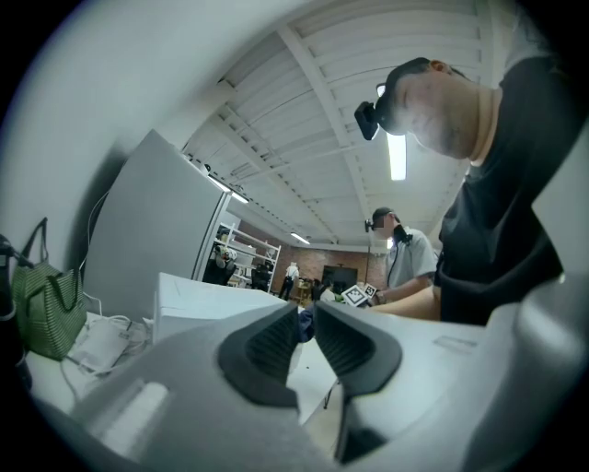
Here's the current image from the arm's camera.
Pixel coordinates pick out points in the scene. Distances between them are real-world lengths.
- distance between the spot at column 249, row 167 and the spot at column 211, row 214: 230 centimetres
- distance between the spot at column 217, row 210 and the spot at column 213, row 127: 184 centimetres
- distance between the spot at column 375, row 245 and the spot at column 201, row 127: 535 centimetres
- the spot at column 213, row 127 depth value: 155 centimetres
